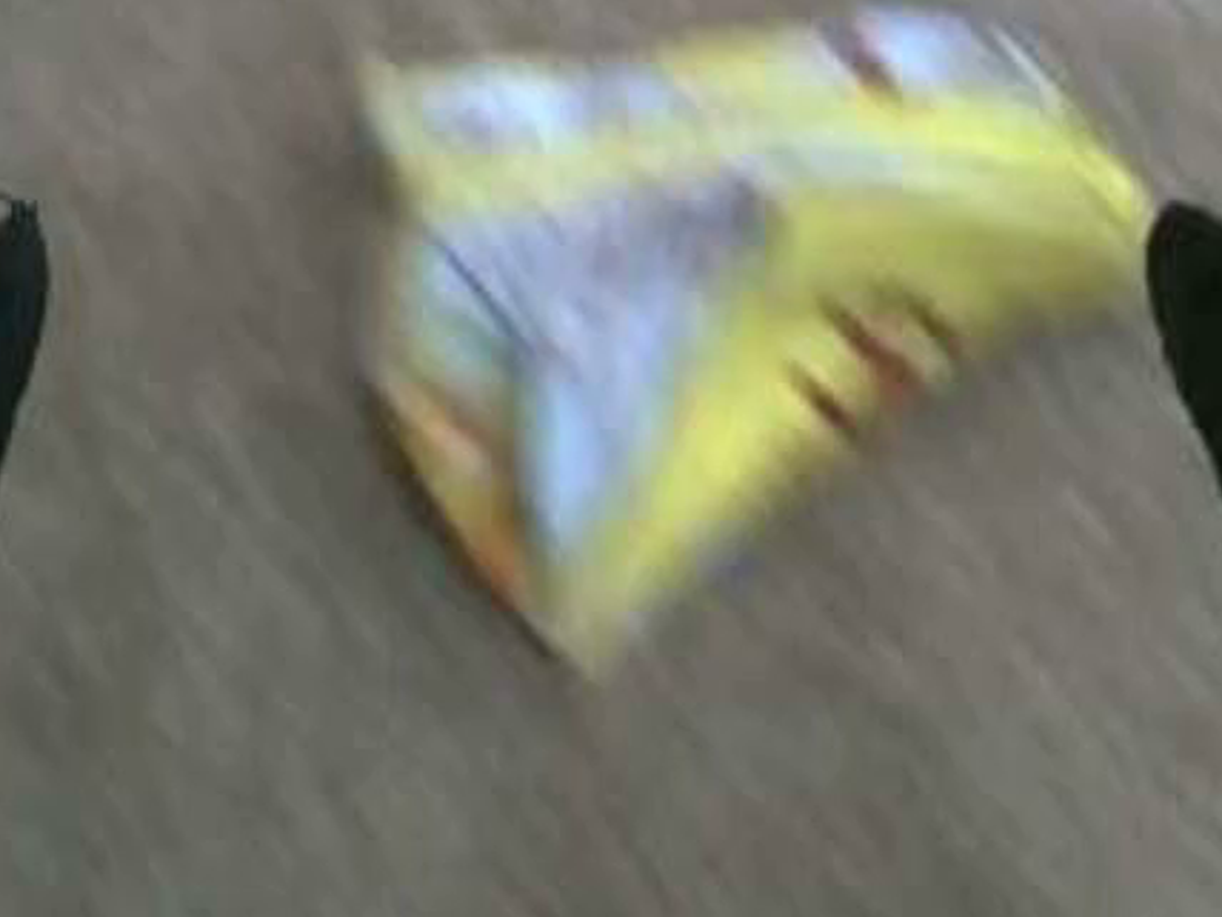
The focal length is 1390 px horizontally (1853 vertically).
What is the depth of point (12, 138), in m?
0.223
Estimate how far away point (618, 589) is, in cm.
18.5
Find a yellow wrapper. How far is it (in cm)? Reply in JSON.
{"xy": [723, 298], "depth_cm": 18.8}
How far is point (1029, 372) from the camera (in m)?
0.193
